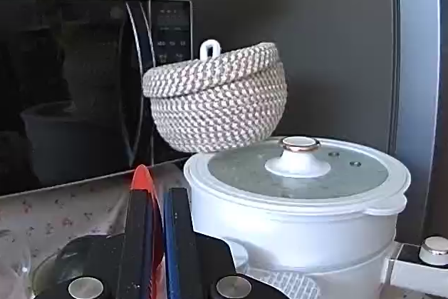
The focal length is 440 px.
> I'm curious how wide the basket near (219, 100) is. [inches] Roughly is fine. Just the number.
6
> what is distance between the basket near (219, 100) and the white electric pot near (318, 207)
[inches] Roughly is fine. Just the number.
6
> Depth estimate for the basket near (219, 100), please. [inches] Roughly is fine. Just the number.
18
